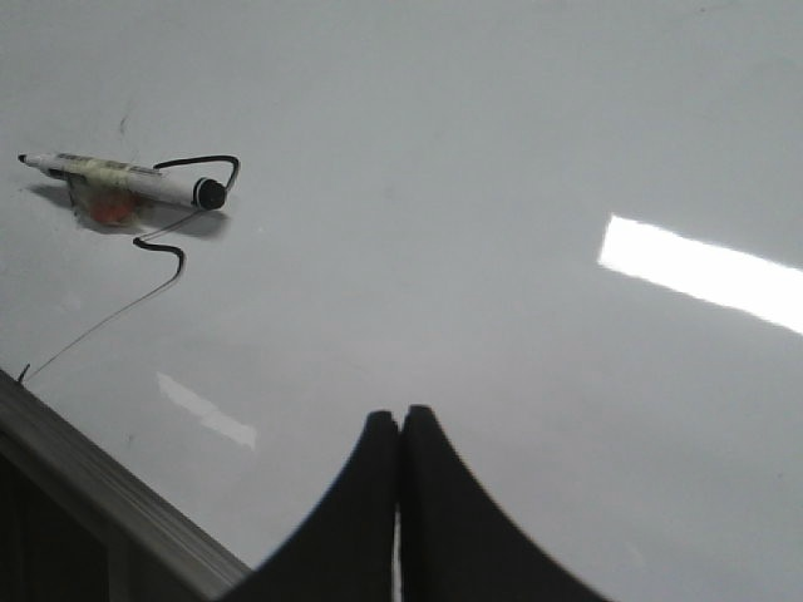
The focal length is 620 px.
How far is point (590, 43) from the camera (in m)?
0.301
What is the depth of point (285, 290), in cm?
29.4
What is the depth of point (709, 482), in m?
0.215
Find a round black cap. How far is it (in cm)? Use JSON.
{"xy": [210, 193], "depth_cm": 31.5}
